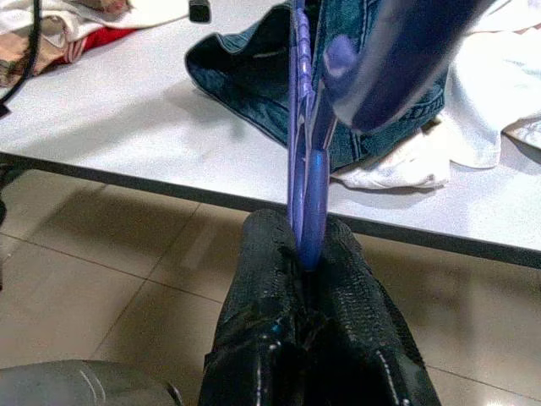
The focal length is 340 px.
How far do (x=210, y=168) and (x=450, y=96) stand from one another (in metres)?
0.19

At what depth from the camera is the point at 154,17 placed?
0.54m

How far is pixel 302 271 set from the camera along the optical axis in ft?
0.23

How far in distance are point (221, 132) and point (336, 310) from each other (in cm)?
25.2

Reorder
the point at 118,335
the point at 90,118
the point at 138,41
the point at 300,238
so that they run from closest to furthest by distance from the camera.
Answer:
the point at 300,238 → the point at 90,118 → the point at 138,41 → the point at 118,335

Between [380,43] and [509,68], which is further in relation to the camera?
[509,68]

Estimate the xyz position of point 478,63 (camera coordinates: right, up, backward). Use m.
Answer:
(0.160, 0.107, -0.263)

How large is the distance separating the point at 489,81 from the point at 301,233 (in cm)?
25.7

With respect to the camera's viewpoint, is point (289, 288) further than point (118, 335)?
No

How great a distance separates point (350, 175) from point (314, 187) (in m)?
0.17

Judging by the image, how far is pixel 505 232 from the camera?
207 mm

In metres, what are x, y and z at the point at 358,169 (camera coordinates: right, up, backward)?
(0.059, 0.021, -0.233)

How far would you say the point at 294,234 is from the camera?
0.08 m

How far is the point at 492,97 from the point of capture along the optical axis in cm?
24.8

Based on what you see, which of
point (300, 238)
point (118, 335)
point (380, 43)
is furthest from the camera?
point (118, 335)

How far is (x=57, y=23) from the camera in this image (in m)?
0.43

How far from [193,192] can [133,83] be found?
0.646 feet

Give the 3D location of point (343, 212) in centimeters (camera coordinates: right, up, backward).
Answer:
(4.7, -0.8, -22.3)

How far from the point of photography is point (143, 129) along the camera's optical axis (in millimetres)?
308

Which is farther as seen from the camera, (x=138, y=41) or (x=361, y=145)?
(x=138, y=41)

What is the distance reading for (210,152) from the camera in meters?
0.28

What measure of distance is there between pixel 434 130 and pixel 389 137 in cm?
4.8

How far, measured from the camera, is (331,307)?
6.0cm
